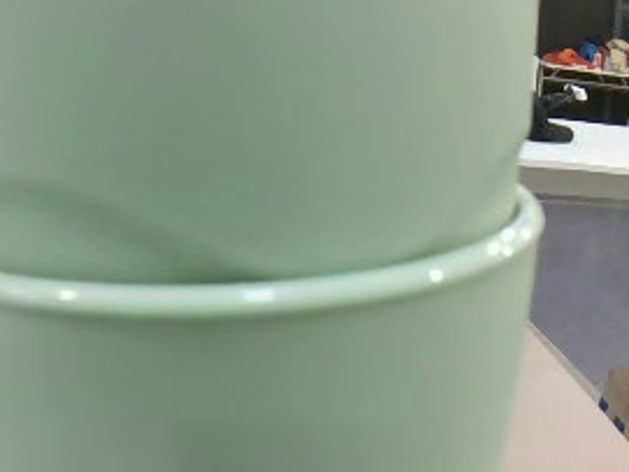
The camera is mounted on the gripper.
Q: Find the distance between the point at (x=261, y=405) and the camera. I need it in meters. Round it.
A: 0.08 m, roughly.
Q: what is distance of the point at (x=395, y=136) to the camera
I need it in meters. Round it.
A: Approximately 0.07 m.
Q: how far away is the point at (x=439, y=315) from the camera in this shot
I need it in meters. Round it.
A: The depth is 0.08 m.
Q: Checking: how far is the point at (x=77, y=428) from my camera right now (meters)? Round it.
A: Estimated at 0.08 m.
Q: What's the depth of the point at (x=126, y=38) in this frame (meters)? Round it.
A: About 0.07 m from the camera.
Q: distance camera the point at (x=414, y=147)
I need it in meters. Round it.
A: 0.08 m, roughly.
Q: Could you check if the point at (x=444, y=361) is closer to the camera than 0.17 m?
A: Yes
